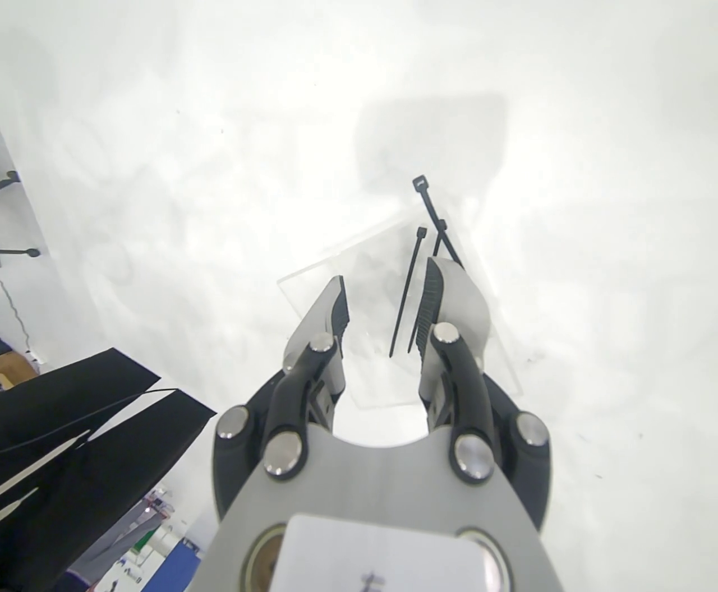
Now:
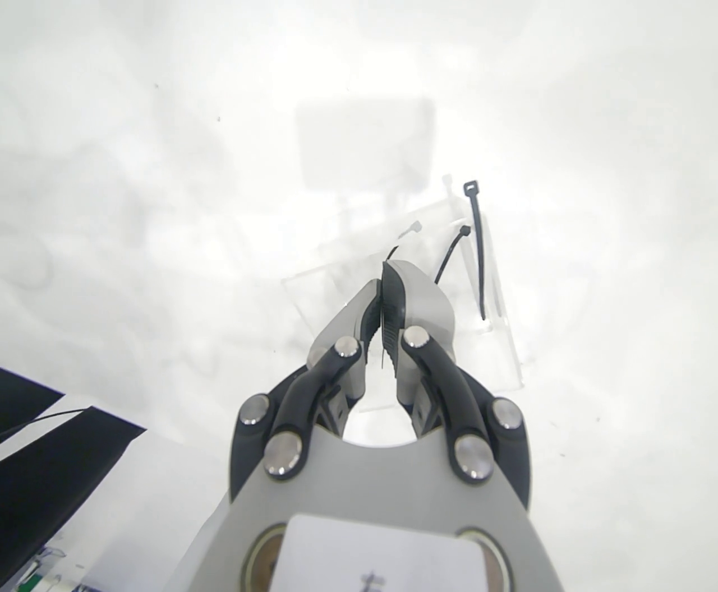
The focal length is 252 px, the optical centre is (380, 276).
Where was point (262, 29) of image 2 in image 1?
[243, 47]
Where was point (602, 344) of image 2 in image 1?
[630, 343]
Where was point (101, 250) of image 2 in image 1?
[159, 251]
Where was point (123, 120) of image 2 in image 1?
[160, 144]
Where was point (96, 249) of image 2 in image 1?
[156, 250]
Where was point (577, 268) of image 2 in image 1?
[581, 249]
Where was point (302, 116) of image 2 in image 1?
[282, 118]
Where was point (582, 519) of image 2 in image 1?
[633, 560]
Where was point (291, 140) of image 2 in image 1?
[277, 142]
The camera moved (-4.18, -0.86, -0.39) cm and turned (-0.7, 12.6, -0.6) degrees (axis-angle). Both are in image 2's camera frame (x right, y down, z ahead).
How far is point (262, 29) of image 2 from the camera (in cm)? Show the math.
In image 1: (243, 47)
Lens distortion: small
Without the rotation = (243, 47) rotated by (0.7, -12.6, 0.6) degrees = (161, 0)
Shift in x = 161 - 262 = -101 px
Pixels from centre = 161 - 380 = -219 px
Depth = (focal length * move right - pixels from centre * move ahead) / shift = (252 * (-4.18) - (-219) * (-0.39)) / (-101) = (-1053.36 - 85.41) / (-101) = -1138.77 / (-101) = 11.3 cm
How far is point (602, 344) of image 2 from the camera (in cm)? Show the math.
In image 1: (630, 343)
Lens distortion: small
Without the rotation = (630, 343) rotated by (0.7, -12.6, 0.6) degrees = (537, 331)
Shift in x = 537 - 602 = -65 px
Pixels from centre = 537 - 380 = 157 px
Depth = (focal length * move right - pixels from centre * move ahead) / shift = (252 * (-4.18) - 157 * (-0.39)) / (-65) = (-1053.36 - (-61.23)) / (-65) = -992.13 / (-65) = 15.3 cm
